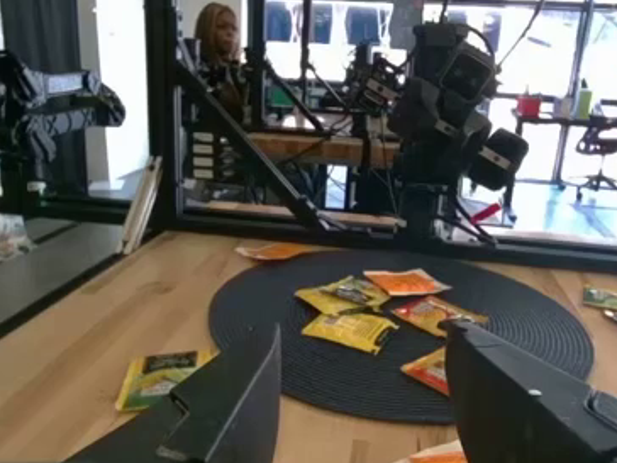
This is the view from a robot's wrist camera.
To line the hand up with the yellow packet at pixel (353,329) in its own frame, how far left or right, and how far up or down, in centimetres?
right: 1.8 cm / down: 19.3 cm

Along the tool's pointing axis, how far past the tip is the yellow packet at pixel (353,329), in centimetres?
37.1 cm

